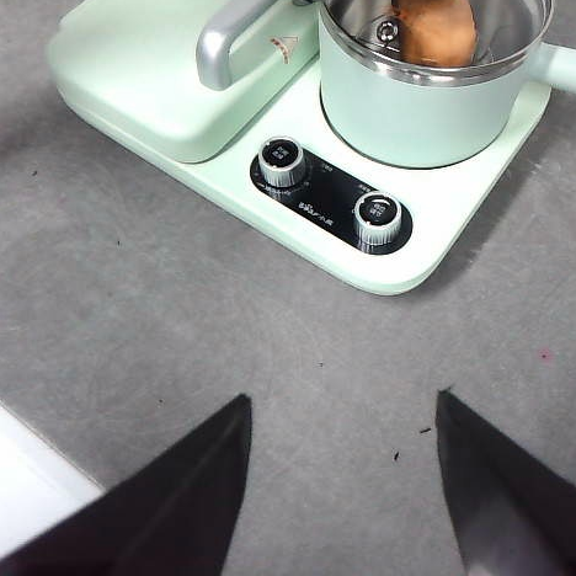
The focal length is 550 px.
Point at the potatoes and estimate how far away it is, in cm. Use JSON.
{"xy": [435, 26], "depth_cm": 36.8}
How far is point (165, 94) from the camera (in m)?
0.41
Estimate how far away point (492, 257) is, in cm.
45.0
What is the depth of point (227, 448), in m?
0.10
